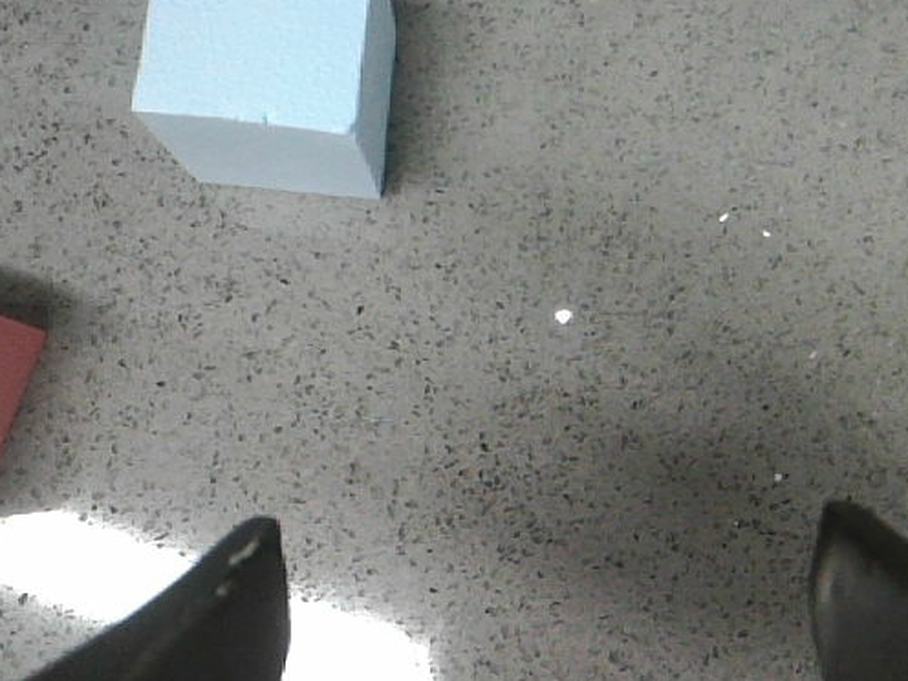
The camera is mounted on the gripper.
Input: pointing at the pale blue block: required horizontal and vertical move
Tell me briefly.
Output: Roughly 8.0 cm to the left and 4.7 cm up.
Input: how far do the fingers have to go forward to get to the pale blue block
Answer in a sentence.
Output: That'd be 15.0 cm.
